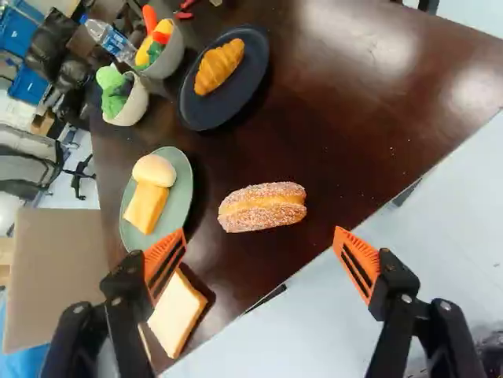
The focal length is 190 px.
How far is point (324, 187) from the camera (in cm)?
25.6
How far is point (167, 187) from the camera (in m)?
0.390
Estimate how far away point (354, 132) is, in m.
0.254
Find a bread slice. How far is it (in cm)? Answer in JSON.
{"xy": [178, 313], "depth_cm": 29.7}
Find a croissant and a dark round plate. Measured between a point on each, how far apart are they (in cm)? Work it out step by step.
Croissant: at (220, 66), depth ~ 38.3 cm
Dark round plate: at (207, 116), depth ~ 40.4 cm
Gap in the image plane ~ 10.0 cm
Depth gap = 40.4 - 38.3 = 2.1 cm
Distance = sqrt(gap in the image plane**2 + depth gap**2) = sqrt(10.0**2 + 2.1**2) = 10.2 cm
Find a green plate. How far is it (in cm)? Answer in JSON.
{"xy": [181, 182], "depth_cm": 39.3}
